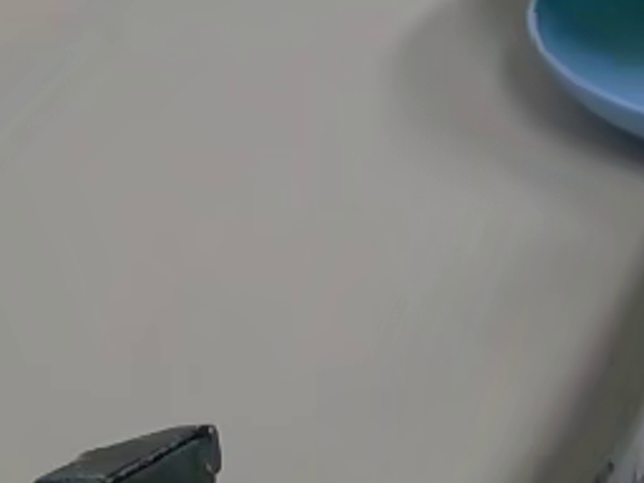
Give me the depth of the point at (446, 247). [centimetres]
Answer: Approximately 30.7 cm
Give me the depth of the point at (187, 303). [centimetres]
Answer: Approximately 31.1 cm
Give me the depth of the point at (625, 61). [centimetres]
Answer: Approximately 36.2 cm
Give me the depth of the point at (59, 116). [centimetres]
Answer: Approximately 41.2 cm
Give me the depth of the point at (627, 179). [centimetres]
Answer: Approximately 31.3 cm
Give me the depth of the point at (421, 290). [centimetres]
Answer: Approximately 29.4 cm
